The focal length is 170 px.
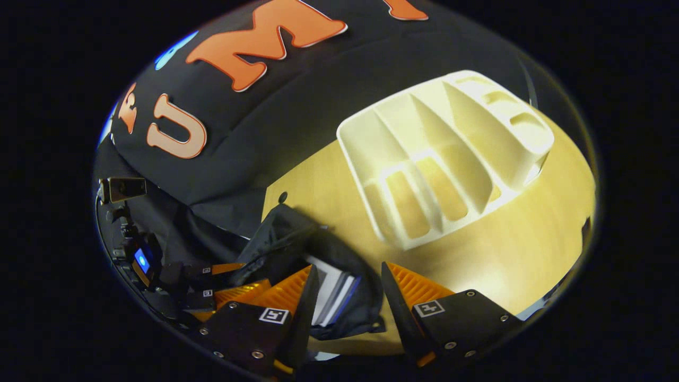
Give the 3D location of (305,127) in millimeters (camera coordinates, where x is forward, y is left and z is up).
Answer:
(521, 118, 258)

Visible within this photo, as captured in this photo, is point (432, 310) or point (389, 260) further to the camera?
point (389, 260)

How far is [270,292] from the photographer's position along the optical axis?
0.09 meters

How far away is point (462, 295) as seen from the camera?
2.40 inches

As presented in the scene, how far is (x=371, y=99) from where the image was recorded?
462 mm

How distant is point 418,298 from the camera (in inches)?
3.03

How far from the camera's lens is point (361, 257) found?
33.6cm

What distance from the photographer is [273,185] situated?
2.392ft

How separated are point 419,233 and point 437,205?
7.2 centimetres

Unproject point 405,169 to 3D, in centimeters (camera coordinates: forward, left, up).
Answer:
(37.5, -15.2, 6.9)

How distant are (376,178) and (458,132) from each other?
243 millimetres

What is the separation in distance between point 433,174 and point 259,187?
72.7 centimetres

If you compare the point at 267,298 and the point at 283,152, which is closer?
the point at 267,298

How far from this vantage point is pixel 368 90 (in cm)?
42.8

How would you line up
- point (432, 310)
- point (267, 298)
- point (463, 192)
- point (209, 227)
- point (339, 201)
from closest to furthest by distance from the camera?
1. point (432, 310)
2. point (267, 298)
3. point (463, 192)
4. point (339, 201)
5. point (209, 227)

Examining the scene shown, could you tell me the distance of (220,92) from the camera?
0.969 feet

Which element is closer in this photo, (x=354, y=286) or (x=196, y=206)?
(x=354, y=286)

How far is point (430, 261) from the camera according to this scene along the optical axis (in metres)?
0.25

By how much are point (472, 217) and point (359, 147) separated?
267mm

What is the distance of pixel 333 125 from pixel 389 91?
236mm

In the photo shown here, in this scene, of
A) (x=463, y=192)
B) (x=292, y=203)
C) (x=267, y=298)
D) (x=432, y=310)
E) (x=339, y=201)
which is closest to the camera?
(x=432, y=310)

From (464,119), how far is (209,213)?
3.683 feet

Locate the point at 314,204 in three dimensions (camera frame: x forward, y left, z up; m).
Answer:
(0.503, 0.079, -0.030)
